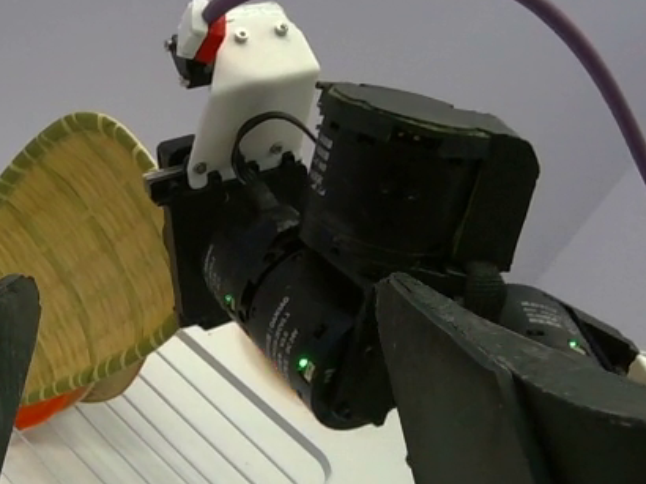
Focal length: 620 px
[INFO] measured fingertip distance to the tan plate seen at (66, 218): 12 in.
